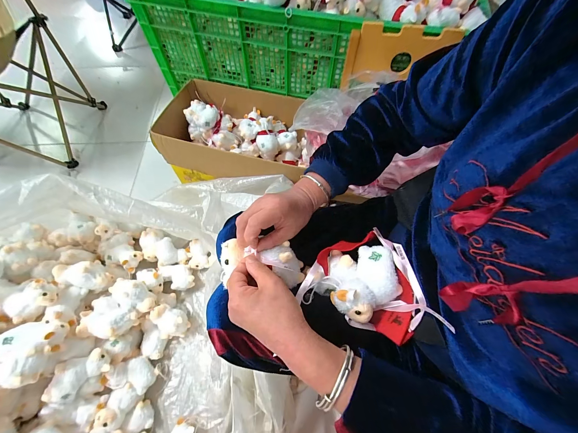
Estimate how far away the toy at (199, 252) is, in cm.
83.7
